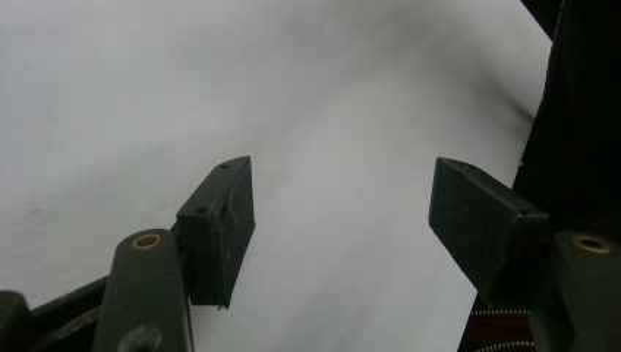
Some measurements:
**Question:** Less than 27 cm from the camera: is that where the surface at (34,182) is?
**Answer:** yep

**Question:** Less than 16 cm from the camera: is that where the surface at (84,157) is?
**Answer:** yep

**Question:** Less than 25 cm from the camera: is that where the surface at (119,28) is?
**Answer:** yep

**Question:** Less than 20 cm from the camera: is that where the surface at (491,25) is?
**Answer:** nope

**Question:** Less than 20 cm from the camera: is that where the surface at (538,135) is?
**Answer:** nope

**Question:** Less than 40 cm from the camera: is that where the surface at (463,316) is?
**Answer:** yep

